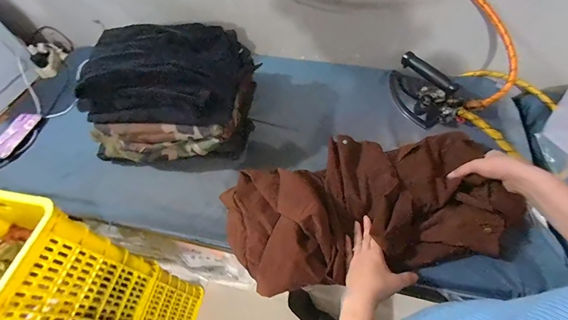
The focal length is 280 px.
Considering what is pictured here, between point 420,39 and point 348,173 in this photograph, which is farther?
point 420,39

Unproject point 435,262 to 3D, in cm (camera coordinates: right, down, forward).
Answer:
(27.4, 18.5, 51.5)

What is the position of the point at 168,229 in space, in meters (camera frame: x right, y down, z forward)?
(-0.270, 0.162, 0.664)

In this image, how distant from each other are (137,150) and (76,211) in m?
0.245

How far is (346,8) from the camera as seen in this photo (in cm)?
74.1

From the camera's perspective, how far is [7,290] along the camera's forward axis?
49.4 centimetres

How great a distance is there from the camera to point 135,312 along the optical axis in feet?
2.806

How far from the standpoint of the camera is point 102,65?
569 millimetres

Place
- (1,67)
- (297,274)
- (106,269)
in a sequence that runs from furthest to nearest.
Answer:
1. (1,67)
2. (106,269)
3. (297,274)

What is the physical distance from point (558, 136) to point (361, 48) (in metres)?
0.516

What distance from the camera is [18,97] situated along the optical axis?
983mm

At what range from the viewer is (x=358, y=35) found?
802 millimetres

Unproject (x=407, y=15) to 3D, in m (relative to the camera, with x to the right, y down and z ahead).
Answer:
(0.314, -0.368, 0.724)

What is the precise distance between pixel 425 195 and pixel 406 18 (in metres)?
0.467

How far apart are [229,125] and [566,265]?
684 mm

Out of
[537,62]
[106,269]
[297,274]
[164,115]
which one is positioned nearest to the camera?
[297,274]

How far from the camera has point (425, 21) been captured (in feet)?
2.384

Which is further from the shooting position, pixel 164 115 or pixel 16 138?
pixel 16 138

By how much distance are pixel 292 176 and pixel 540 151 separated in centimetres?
57.9

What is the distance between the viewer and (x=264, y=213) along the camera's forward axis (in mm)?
571

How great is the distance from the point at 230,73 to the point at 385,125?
16.73 inches

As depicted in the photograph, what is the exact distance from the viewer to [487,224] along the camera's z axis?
0.505 m

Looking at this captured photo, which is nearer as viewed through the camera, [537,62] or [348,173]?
[348,173]
